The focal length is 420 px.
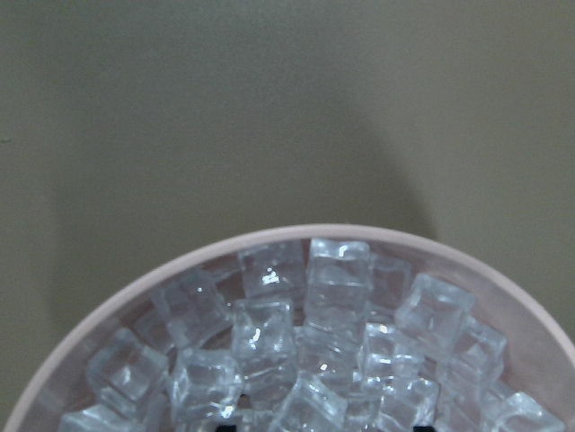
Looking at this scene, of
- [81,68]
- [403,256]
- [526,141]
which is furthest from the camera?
[526,141]

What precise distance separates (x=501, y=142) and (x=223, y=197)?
15.0 cm

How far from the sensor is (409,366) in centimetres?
17.2

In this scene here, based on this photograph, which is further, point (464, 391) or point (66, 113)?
point (66, 113)

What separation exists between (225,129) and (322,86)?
2.10 inches

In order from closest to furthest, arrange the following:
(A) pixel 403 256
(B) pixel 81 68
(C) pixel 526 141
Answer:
(A) pixel 403 256 → (B) pixel 81 68 → (C) pixel 526 141

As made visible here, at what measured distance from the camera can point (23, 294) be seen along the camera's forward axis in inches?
8.26

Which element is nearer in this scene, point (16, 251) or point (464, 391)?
point (464, 391)

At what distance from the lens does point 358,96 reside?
0.212 m

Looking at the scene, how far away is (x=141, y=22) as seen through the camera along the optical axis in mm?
198

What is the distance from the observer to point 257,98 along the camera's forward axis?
20.7cm

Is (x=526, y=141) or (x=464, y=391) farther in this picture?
(x=526, y=141)

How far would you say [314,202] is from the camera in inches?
8.57

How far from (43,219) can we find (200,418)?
0.405 feet

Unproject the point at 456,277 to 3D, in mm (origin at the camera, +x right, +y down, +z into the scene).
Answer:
(61, 23, 150)

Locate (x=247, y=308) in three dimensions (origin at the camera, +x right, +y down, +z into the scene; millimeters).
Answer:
(-15, 35, 157)

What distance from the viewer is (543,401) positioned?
157mm

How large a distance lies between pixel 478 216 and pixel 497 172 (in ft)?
0.084

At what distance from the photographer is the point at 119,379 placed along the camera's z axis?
0.155 m

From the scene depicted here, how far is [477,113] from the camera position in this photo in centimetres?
21.8

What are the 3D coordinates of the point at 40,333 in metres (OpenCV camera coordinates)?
(-0.127, 0.061, 0.213)

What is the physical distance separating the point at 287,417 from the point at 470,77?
18.6 centimetres

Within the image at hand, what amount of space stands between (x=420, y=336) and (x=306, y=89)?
0.416 feet
